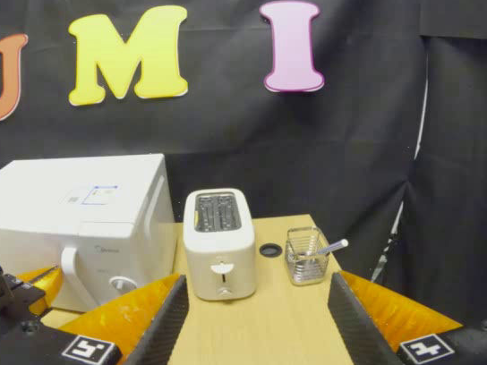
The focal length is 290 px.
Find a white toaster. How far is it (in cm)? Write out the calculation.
Position in the image: (218, 233)
Endpoints: (185, 246), (254, 242)
Apparent span = √((254 − 185)² + (246 − 242)²) = 69 px
Actual span ≈ 12.3 cm
Depth = focal length × actual span ÷ apparent span = 290 × 12.3 ÷ 69 = 51.7 cm
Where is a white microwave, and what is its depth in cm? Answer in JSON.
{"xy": [79, 211], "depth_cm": 39.9}
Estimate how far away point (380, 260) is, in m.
1.075
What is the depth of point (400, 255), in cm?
96.7
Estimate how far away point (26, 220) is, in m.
0.354
